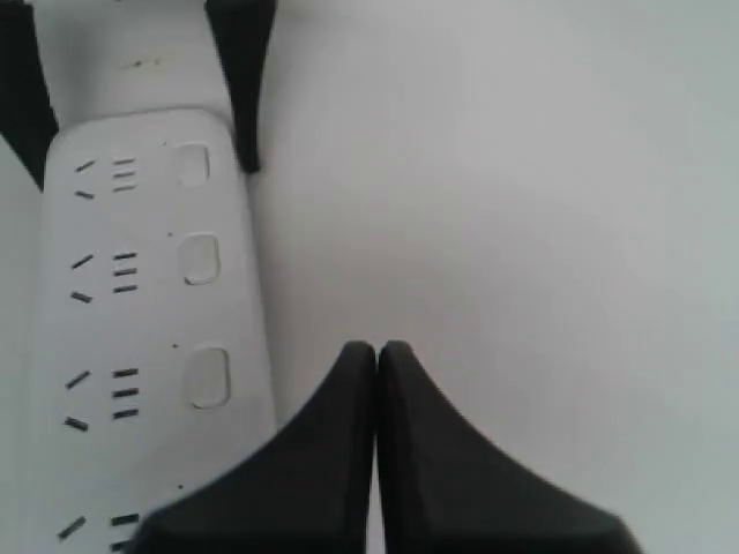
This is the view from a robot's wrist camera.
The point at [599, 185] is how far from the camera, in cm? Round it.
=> 24 centimetres.
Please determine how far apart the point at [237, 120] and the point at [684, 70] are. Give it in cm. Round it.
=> 21 centimetres.
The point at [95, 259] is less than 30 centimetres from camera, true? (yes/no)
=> Yes.
